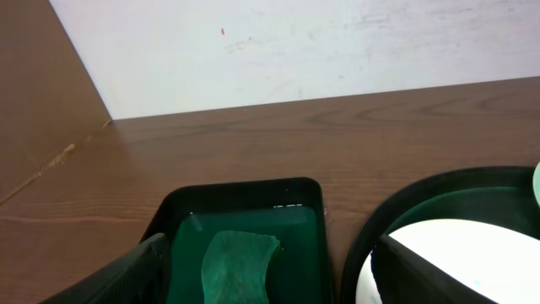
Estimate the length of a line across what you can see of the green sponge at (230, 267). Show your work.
Actual size ≈ 6.2 cm
Edge pixels: (202, 267), (267, 267)
Size in pixels = 267 - 202 = 65 px
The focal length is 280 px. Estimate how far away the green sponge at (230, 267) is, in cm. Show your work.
Depth = focal length × actual size / size in pixels = 280 × 6.2 / 65 = 26.7 cm
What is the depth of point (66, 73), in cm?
58.4
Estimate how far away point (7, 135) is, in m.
0.477
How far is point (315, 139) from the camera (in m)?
0.461
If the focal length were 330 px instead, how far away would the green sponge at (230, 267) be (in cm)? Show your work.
Depth = focal length × actual size / size in pixels = 330 × 6.2 / 65 = 31.5 cm
